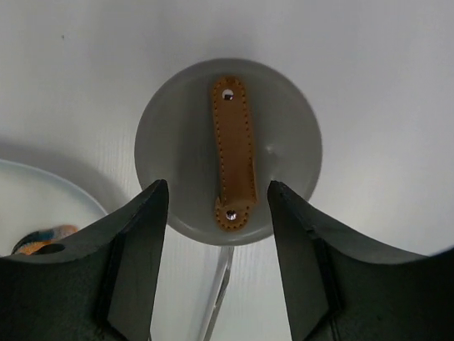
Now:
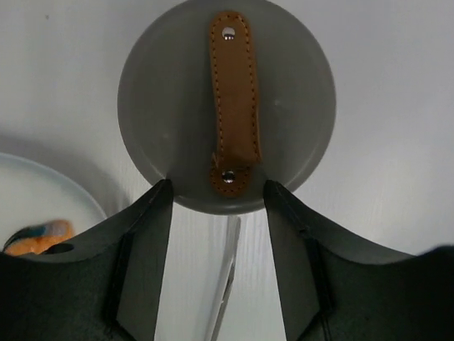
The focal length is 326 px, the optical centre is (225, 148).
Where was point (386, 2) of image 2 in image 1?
[375, 37]
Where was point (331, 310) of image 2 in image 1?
on the gripper
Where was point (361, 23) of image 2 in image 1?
[353, 56]
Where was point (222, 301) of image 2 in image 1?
[215, 305]
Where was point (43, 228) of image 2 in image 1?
[52, 232]
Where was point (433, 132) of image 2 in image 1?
[413, 155]
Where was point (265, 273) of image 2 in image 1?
[256, 279]
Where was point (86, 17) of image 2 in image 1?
[100, 39]
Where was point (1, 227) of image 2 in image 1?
[11, 231]
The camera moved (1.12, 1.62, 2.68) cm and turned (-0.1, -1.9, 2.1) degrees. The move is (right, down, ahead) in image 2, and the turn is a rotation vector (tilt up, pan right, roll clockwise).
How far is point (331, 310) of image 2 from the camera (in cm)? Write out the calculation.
Match in image 1: it moves with the camera, so can't triangulate
Estimated depth ≈ 6.5 cm
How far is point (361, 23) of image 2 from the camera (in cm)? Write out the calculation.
Match in image 1: (353, 56)
Lens distortion: small
Without the rotation = (353, 56) rotated by (0.1, 1.9, -2.1) degrees = (362, 49)
Disparity in y = 49 − 23 = 26 px
Pixels from centre = 49 − 148 = -99 px
Depth = (focal length × move down − pixels from centre × move ahead) ÷ disparity = (326 × 1.62 − (-99) × 2.68) ÷ 26 = (528.12 − (-265.32)) ÷ 26 = 793.44 ÷ 26 = 30.5 cm
